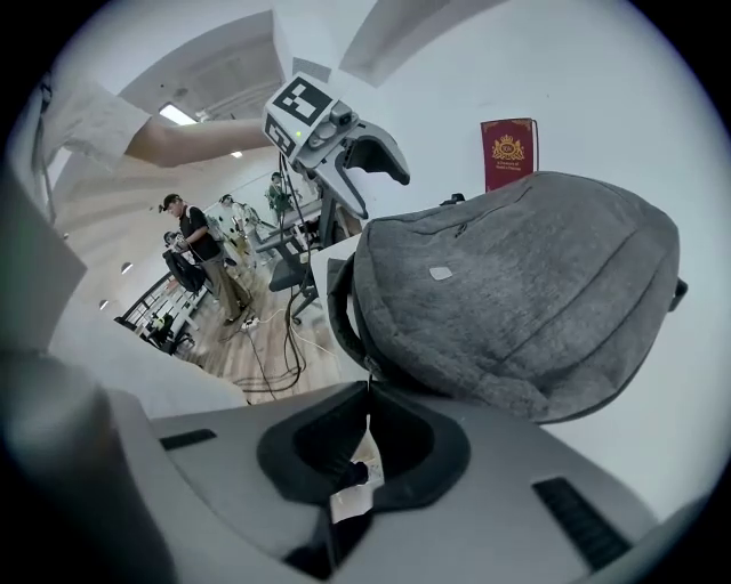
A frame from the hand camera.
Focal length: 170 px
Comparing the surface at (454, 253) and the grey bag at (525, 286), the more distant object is the surface at (454, 253).
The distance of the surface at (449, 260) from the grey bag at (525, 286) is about 0.09 m.
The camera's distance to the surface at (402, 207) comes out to 0.93 m.
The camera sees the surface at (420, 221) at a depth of 0.26 m.
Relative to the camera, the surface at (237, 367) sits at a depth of 1.37 m.
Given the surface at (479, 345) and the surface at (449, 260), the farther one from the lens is the surface at (449, 260).
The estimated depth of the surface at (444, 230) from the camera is 0.24 m.
